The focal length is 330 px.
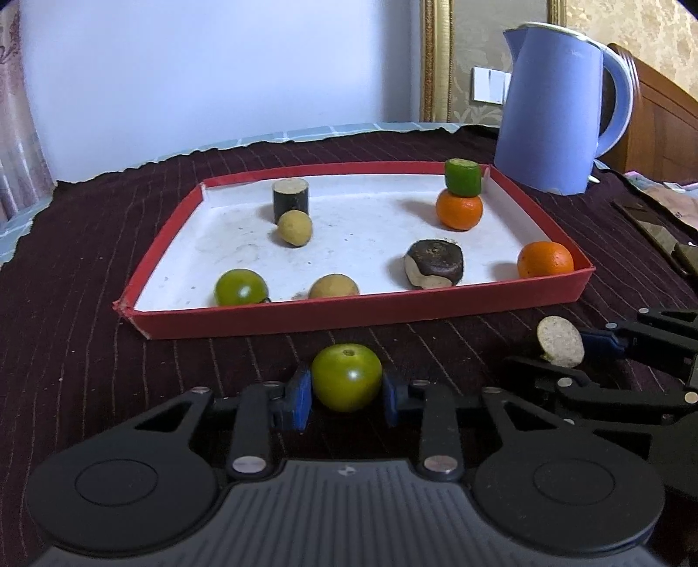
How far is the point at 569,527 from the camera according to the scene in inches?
1.35

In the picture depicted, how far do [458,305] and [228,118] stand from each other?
820 millimetres

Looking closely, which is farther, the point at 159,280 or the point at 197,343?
the point at 159,280

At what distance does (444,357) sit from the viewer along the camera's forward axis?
17.7 centimetres

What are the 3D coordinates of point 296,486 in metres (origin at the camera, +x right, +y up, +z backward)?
(-0.010, -0.037, -0.054)

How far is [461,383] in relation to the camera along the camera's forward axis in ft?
0.538

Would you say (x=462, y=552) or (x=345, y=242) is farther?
(x=345, y=242)

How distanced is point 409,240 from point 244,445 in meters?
0.222

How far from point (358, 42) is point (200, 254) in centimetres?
71.5

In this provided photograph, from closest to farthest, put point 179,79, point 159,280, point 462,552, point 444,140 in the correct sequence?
point 462,552
point 159,280
point 444,140
point 179,79

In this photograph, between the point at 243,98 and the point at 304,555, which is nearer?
the point at 304,555

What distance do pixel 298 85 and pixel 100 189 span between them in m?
0.539

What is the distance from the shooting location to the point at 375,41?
25.16 inches

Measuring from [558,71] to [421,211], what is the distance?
0.862 ft

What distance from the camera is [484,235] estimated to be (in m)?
0.267

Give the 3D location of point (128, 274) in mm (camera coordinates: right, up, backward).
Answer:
(-194, 14, -245)

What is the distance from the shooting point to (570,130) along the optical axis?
0.297 meters

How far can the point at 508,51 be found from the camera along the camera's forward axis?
1.844 feet

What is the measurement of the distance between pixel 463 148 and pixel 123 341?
20.45 inches

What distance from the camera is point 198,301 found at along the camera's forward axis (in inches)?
8.46

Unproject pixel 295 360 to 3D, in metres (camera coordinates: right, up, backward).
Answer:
(-0.028, -0.039, -0.179)

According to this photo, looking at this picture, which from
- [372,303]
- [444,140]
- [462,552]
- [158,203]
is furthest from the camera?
[444,140]

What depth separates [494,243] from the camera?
25.8 centimetres
